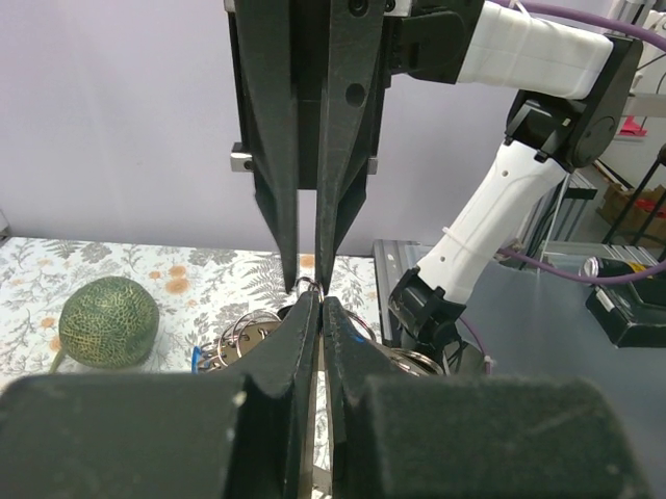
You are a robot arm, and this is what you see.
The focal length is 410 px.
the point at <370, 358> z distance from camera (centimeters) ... 8.6
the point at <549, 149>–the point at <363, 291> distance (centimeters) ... 38.0
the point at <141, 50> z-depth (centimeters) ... 62.5
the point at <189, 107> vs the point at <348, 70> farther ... point at <189, 107>
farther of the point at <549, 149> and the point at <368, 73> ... point at <549, 149>
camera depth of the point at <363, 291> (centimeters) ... 71.4
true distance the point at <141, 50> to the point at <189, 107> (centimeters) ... 10.6
